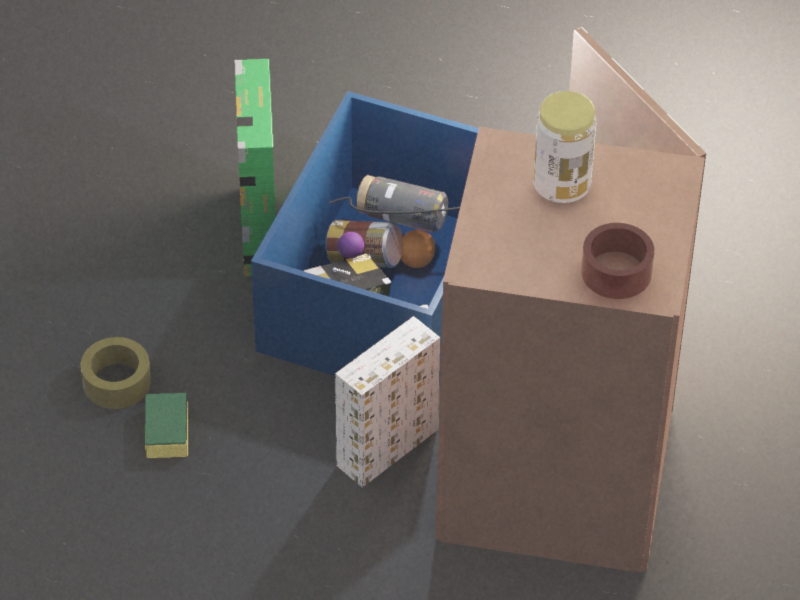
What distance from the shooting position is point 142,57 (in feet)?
16.18

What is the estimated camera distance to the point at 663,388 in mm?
3882

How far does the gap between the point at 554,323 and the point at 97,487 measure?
2.881 feet

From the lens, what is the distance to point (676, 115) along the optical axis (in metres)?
4.85

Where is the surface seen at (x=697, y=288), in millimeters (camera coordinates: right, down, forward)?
(489, -19, 4590)

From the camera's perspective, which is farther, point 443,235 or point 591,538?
point 443,235

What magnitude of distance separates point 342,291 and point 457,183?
412 mm

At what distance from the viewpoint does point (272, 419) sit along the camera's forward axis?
173.39 inches

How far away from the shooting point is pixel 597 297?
12.425 ft

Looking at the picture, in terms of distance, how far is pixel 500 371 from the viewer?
3.92 m

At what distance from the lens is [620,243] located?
382.8 cm

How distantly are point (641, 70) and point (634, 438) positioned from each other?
44.25 inches

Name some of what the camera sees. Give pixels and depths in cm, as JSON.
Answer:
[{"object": "box", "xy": [387, 401], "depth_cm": 421.5}]

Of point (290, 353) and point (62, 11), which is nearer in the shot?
point (290, 353)

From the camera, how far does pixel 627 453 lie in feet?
13.14

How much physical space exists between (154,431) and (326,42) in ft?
3.10

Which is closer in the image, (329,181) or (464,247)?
(464,247)

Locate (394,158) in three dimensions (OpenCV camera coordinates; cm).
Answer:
(-0.9, -23.5, 463.3)
